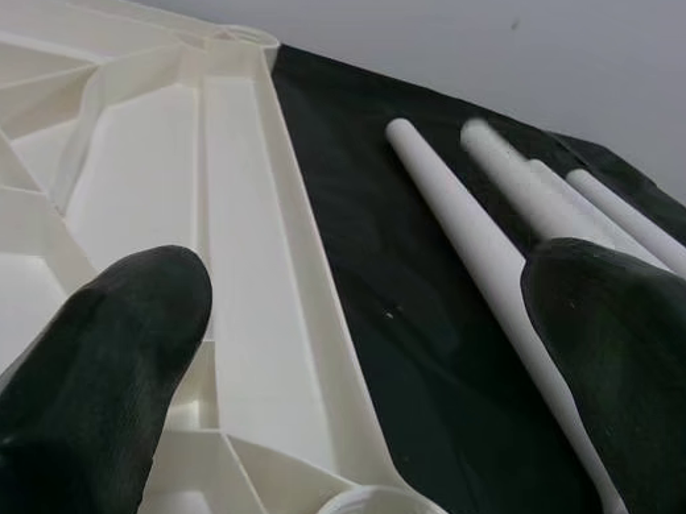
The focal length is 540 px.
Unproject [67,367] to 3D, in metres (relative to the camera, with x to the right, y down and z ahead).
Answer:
(-0.031, 0.012, 0.061)

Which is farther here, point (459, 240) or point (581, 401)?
point (459, 240)

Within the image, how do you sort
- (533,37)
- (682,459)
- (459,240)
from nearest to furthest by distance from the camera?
(682,459) < (459,240) < (533,37)

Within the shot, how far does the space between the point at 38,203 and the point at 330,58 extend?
0.437m

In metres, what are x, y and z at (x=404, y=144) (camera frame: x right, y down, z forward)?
(0.048, -0.088, 0.417)

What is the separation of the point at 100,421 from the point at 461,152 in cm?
49.9

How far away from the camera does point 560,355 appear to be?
92 mm

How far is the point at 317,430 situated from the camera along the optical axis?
0.171 metres

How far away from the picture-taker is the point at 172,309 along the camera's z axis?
8.4cm

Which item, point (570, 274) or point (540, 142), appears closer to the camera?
point (570, 274)

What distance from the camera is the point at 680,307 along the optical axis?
70 mm

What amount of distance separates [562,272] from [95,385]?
0.073 metres

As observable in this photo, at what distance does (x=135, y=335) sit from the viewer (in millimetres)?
73

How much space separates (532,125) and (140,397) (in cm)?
67.8

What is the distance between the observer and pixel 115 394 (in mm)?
66

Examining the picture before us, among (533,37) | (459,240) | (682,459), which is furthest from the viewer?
(533,37)

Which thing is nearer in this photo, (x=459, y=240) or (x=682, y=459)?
(x=682, y=459)

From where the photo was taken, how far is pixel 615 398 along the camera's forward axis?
0.078 meters

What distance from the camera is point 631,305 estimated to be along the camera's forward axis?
0.074m

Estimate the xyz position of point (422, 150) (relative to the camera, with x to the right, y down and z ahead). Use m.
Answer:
(0.060, -0.079, 0.400)

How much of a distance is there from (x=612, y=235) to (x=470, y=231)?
14.7 centimetres

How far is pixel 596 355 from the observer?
0.082 metres
